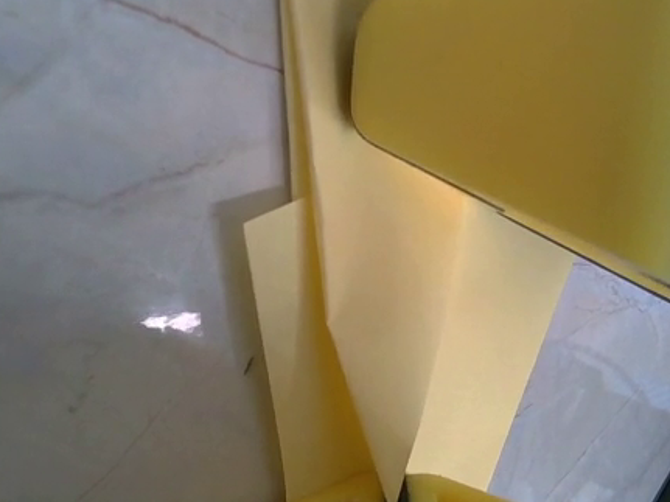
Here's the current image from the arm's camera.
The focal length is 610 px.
**which is nearer, the yellow paper sheet at (384, 303) or the spot at (188, 258)**
For the yellow paper sheet at (384, 303) versus the spot at (188, 258), closer to the camera is the spot at (188, 258).

**which is nearer, the spot at (479, 376) or the marble table at (73, 210)**
For the spot at (479, 376) versus the marble table at (73, 210), closer to the camera is the marble table at (73, 210).

**which is nearer, the spot at (492, 488) or the spot at (198, 470)**
For the spot at (492, 488) versus the spot at (198, 470), closer to the camera is the spot at (198, 470).

**What is the distance between the camera and the spot at (252, 291) (centimetres)?**
The camera sees the spot at (252, 291) at a depth of 7.0 centimeters.

**How far is it from the marble table at (73, 210) over to the yellow paper sheet at (384, 303) (centimetres)?**
The distance of the marble table at (73, 210) from the yellow paper sheet at (384, 303) is about 4.6 centimeters.

**Now find how far the spot at (209, 429) is from the spot at (198, 470). Measure in centimetres.**
The distance separating the spot at (198, 470) and the spot at (209, 429) is roughly 0.5 centimeters.

**I'd like to know the distance between the spot at (188, 258) and the spot at (252, 291). Measure in centimetres.**
The direct distance between the spot at (188, 258) and the spot at (252, 291) works out to 1.0 centimeters.

**Give the depth of the spot at (209, 429) relative to the camera. Measure in centimetres.**
In camera coordinates, the spot at (209, 429) has a depth of 7.0 centimeters.

